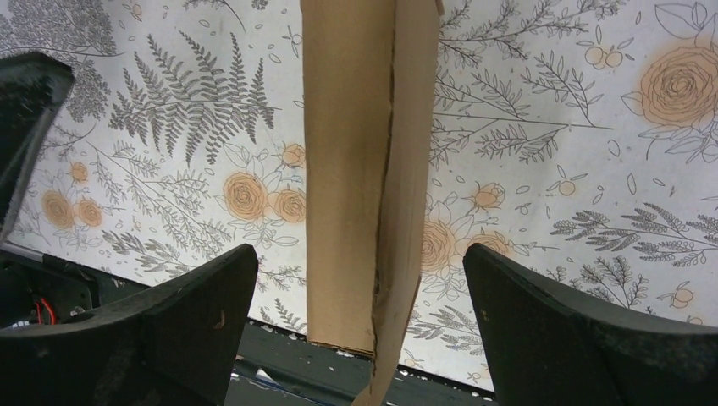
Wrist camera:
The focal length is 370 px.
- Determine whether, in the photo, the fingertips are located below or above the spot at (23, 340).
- above
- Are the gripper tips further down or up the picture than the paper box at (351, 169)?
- down
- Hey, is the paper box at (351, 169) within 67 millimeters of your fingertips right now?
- yep
